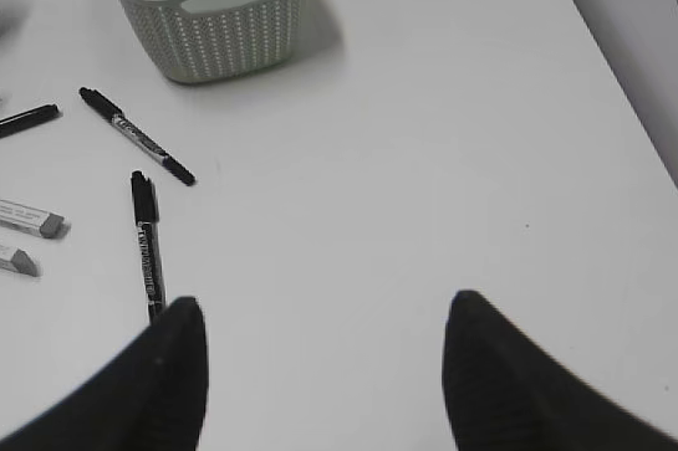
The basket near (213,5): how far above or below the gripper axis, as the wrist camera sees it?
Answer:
Up by 2.2 centimetres
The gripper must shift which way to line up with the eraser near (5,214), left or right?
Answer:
Left
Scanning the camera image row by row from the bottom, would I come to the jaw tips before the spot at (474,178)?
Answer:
Yes
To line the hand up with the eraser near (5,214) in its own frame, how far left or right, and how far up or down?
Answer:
Left by 21.5 centimetres, down by 10.3 centimetres
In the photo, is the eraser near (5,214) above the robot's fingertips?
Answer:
Yes
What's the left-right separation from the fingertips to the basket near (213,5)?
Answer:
Left by 8.1 centimetres
